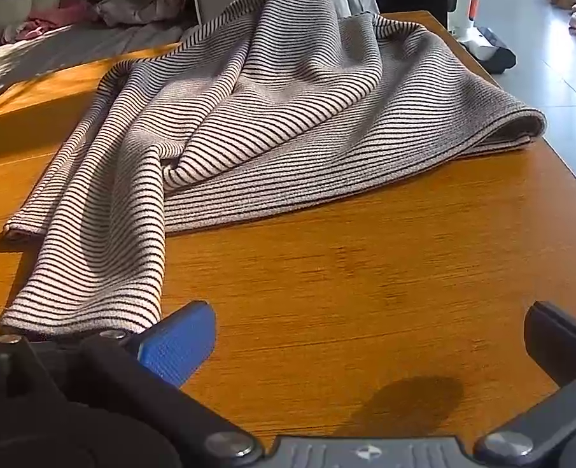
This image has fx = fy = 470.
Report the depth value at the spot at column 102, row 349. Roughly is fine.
86 millimetres
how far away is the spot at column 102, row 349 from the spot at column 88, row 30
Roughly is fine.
1266 millimetres
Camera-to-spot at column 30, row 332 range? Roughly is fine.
189 millimetres
